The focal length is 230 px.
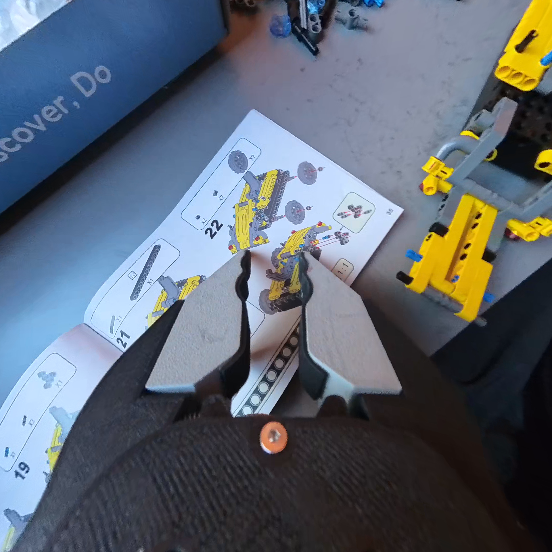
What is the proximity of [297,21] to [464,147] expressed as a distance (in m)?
0.145

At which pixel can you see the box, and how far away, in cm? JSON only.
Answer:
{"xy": [89, 89], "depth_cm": 12.8}

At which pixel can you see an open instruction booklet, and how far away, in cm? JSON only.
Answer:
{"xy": [268, 185], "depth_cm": 15.9}

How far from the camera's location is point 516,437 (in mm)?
220

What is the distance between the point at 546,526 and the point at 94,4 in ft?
1.532

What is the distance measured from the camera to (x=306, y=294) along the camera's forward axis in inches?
4.07

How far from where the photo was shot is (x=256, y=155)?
6.36 inches

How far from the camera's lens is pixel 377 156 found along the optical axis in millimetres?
163

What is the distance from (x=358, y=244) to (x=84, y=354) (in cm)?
18.2

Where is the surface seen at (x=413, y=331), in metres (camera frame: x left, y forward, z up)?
(-0.090, 0.152, -0.036)

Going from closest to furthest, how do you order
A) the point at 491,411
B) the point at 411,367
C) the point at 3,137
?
the point at 411,367 → the point at 3,137 → the point at 491,411

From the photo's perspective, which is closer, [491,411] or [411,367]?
[411,367]

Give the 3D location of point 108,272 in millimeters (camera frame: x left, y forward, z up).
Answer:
(111, 153, 2)

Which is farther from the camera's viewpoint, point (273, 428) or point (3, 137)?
point (3, 137)

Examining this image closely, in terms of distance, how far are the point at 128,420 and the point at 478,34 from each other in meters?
0.306

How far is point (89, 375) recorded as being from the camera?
0.133 metres

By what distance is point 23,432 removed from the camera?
0.439 feet

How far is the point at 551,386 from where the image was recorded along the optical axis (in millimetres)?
213

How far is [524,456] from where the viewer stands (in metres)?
0.216
